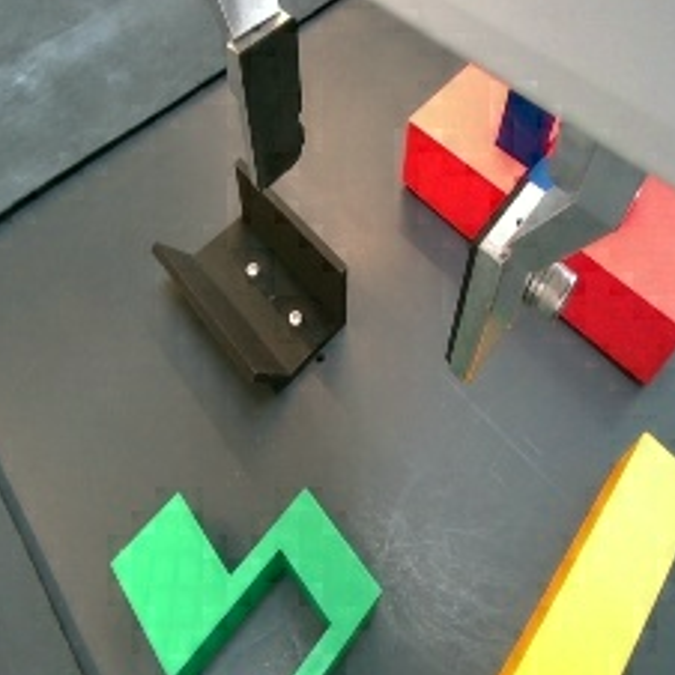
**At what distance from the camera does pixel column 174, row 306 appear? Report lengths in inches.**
14.4 inches

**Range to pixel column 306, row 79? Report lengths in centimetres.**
49.9 centimetres

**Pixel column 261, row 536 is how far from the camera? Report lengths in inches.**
11.4 inches

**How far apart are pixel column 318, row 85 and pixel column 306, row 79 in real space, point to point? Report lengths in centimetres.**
1.5 centimetres

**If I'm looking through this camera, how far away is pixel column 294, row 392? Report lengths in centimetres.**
33.3 centimetres

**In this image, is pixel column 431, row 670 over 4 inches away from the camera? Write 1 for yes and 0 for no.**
1

